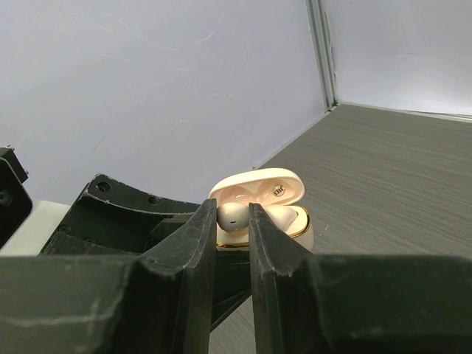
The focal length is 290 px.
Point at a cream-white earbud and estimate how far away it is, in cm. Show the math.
Pixel: (231, 214)
Opposite edges: (233, 202), (233, 231)
Size in pixels = 231 - 202 = 29 px
True size ~ 1.4 cm
Depth = focal length * true size / size in pixels = 290 * 1.4 / 29 = 14.0 cm
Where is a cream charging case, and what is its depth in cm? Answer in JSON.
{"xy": [268, 186], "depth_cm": 15.2}
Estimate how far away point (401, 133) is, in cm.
60.7
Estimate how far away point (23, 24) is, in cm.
41.9
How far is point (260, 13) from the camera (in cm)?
63.4
